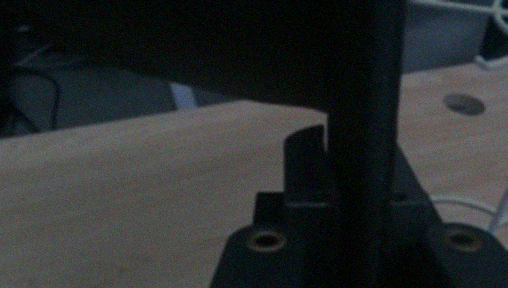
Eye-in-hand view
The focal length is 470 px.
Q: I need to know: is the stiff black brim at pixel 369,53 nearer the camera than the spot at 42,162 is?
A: yep
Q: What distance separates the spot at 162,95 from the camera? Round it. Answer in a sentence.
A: I'd say 1.66 meters.
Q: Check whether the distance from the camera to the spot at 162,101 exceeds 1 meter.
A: yep
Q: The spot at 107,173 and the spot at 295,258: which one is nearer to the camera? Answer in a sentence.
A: The closer one is the spot at 295,258.
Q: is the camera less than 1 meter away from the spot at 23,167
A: yep
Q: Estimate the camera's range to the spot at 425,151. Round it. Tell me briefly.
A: Around 0.47 meters.
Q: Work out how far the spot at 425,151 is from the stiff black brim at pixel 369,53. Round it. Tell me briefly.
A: Around 0.44 meters, point to point.
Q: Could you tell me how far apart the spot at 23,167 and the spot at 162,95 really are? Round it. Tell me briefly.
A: ~1.23 meters
